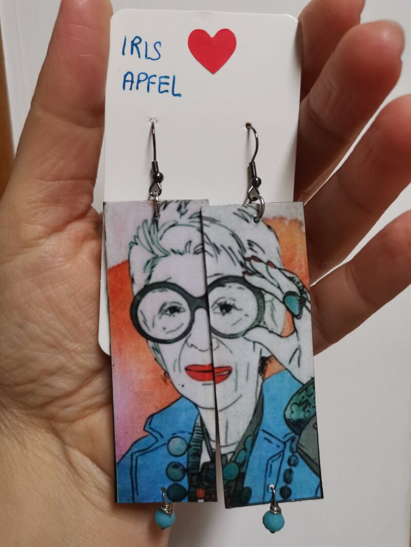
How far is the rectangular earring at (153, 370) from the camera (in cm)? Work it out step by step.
Opposite edges: (163, 202), (174, 502)
Real size ≈ 7.9 cm
Size in the image = √((174 - 163)² + (502 - 202)²) = 300 px
Focal length ≈ 430 px
Distance = focal length × real size / size in the image = 430 × 7.9 / 300 = 11.3 cm
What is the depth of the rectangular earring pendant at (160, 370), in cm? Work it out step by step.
Opposite edges: (147, 201), (159, 503)
Real size ≈ 7.9 cm
Size in the image = √((159 - 147)² + (503 - 201)²) = 302 px
Distance = focal length × real size / size in the image = 430 × 7.9 / 302 = 11.2 cm
